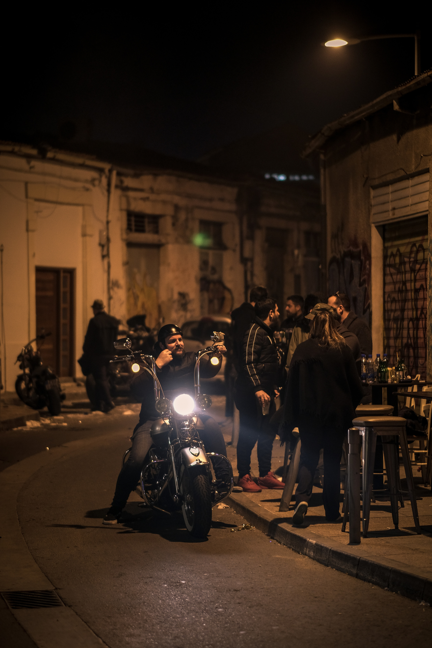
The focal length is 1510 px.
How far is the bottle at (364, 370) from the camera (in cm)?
1240.0
